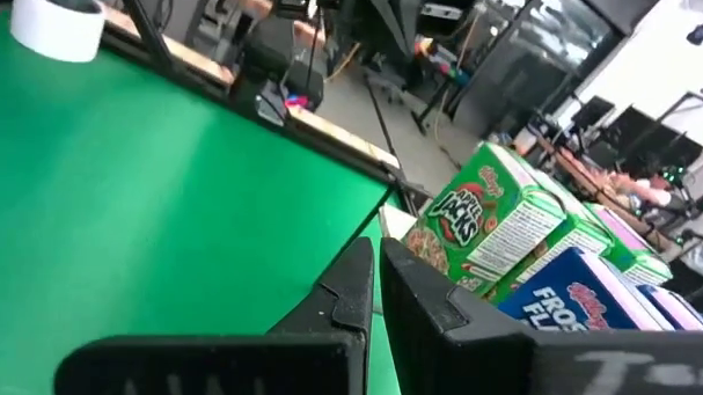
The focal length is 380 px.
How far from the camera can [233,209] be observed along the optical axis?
1.596 ft

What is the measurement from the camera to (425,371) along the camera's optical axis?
67 millimetres

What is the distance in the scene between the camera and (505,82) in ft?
14.131

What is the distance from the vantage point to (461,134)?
15.375 ft

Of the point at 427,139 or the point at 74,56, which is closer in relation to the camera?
the point at 74,56

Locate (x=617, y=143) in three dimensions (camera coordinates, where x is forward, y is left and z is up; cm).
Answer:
(347.2, -246.3, 50.3)

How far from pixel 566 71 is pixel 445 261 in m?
4.709

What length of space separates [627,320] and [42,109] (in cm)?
57.4

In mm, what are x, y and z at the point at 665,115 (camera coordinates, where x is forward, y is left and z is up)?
(3487, -2917, 763)

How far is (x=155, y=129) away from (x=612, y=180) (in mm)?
3685

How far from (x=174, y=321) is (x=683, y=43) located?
15.854ft

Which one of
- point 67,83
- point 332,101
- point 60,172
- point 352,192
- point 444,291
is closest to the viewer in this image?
point 444,291

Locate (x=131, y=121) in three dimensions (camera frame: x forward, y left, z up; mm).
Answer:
(506, 300, 104)

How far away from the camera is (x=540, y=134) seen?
3.822m

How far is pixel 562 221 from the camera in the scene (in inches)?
10.04

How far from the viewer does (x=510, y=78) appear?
14.067 ft

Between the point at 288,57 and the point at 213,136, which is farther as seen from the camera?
the point at 288,57

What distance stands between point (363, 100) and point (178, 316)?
429.9cm

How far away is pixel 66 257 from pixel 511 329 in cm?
37.8

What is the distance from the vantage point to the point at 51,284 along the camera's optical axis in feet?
0.978

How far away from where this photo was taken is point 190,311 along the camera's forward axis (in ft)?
1.141

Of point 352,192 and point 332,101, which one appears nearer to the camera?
point 352,192

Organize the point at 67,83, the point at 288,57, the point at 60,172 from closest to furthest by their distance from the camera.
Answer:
the point at 60,172 → the point at 67,83 → the point at 288,57
